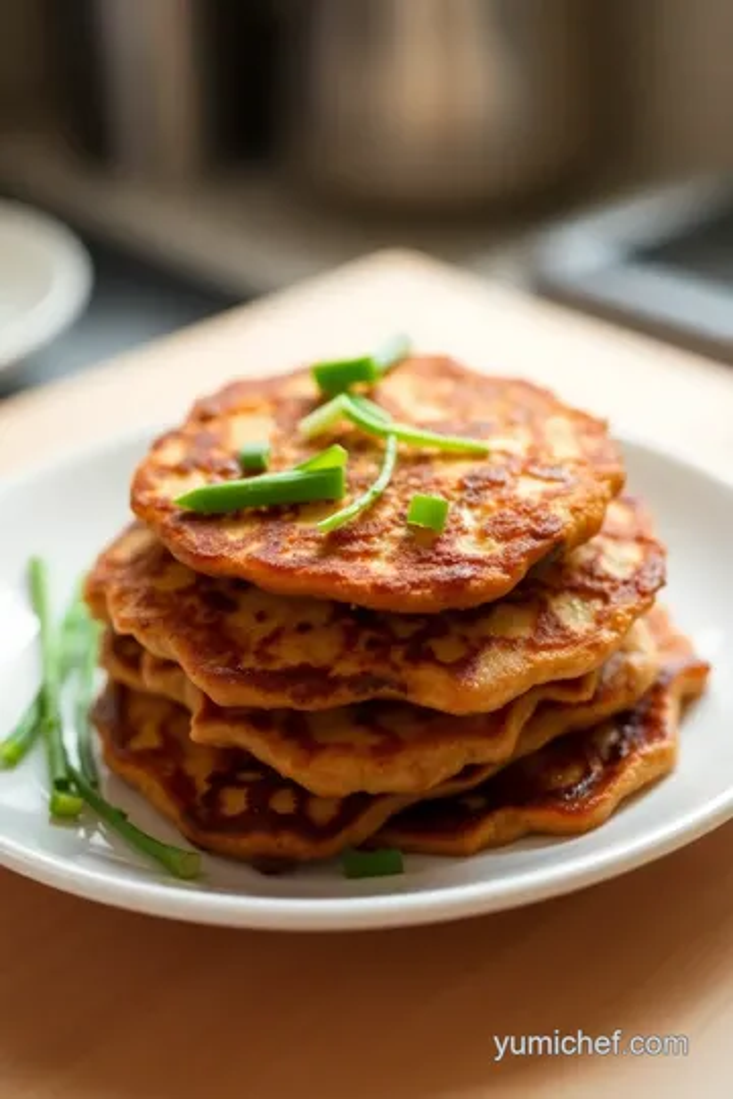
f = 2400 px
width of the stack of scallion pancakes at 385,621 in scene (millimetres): 105
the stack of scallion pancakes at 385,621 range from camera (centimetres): 44.0
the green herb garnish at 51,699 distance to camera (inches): 18.6
